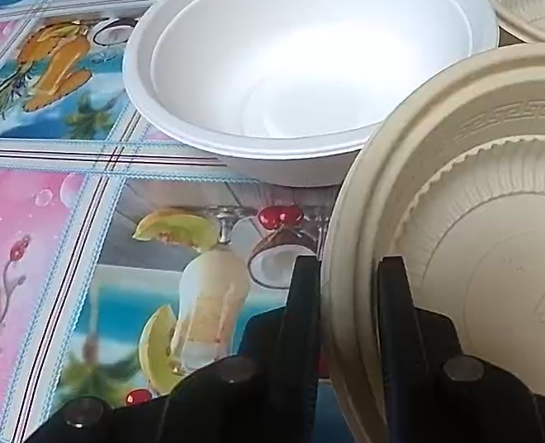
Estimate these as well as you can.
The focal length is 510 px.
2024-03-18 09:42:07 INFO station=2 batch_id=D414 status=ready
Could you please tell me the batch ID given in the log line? D414
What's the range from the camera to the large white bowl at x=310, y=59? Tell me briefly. Approximately 24.2 centimetres.
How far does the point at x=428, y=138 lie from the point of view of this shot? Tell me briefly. About 12.9 centimetres.
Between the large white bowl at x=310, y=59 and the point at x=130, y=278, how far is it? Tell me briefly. 13.5 centimetres
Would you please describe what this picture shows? A white bowl and a beige bowl rest on a colourful covering printed with fruit and drinks, with dark gripper fingers at the bottom of the view.
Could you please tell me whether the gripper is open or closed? The gripper is open, with its two fingers apart.
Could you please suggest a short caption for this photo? Bowls on a colourful patterned cloth
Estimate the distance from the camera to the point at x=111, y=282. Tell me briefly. Somewhere near 19.5 centimetres.
